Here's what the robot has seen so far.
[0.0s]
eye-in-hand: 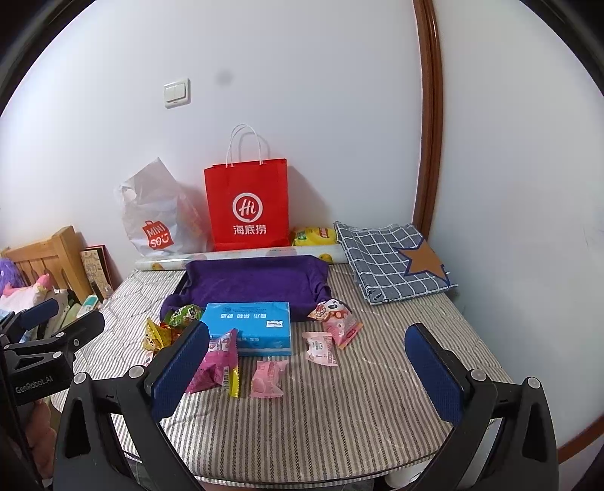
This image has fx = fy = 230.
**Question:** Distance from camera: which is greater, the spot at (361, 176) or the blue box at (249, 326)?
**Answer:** the spot at (361, 176)

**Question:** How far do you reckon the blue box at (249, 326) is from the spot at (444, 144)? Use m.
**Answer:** ~0.743m

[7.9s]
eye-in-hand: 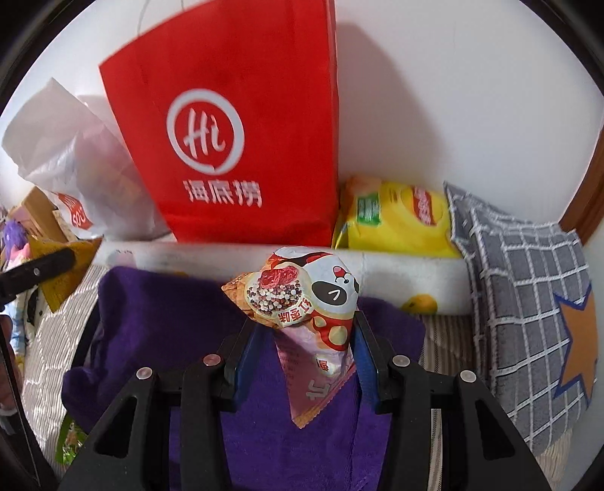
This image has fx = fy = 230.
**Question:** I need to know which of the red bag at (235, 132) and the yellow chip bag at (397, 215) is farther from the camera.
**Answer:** the yellow chip bag

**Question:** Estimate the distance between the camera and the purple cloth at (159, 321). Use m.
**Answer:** ~0.213m

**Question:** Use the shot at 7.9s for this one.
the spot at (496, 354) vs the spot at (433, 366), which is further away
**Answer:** the spot at (433, 366)

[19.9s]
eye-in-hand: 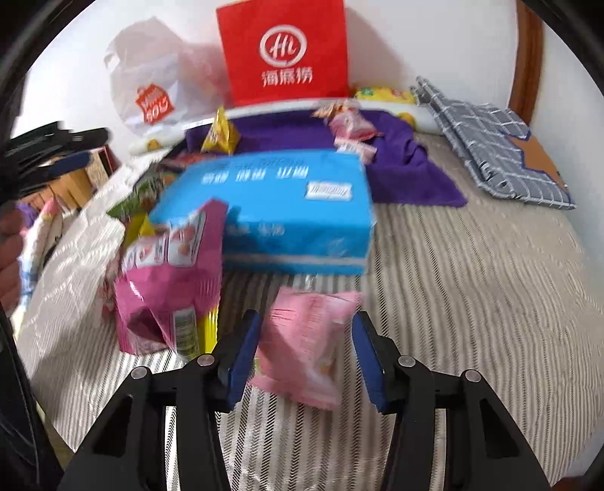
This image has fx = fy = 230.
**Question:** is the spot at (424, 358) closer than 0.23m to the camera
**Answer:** yes

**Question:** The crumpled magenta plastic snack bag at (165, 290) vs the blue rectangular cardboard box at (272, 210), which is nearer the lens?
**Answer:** the crumpled magenta plastic snack bag

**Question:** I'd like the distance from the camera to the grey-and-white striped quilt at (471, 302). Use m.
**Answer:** ~0.139m

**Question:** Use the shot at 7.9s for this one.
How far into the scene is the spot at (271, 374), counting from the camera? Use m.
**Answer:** ~0.182m

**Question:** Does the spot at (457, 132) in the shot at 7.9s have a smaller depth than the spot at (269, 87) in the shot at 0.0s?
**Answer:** yes

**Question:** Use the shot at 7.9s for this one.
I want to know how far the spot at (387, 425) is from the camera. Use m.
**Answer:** ~0.127m

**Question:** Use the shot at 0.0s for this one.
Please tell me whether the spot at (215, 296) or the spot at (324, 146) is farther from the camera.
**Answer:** the spot at (324, 146)

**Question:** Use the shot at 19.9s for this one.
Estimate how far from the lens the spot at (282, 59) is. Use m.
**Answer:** ~0.302m

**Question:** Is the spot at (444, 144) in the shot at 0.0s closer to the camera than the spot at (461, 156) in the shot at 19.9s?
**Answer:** no

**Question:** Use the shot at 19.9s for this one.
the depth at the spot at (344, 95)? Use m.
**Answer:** ~0.349m

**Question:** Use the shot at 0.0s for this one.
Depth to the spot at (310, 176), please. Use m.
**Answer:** ~0.691m

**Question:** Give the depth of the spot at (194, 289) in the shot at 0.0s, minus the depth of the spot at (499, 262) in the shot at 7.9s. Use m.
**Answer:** 0.364m

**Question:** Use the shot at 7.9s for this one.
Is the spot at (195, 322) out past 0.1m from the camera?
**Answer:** yes

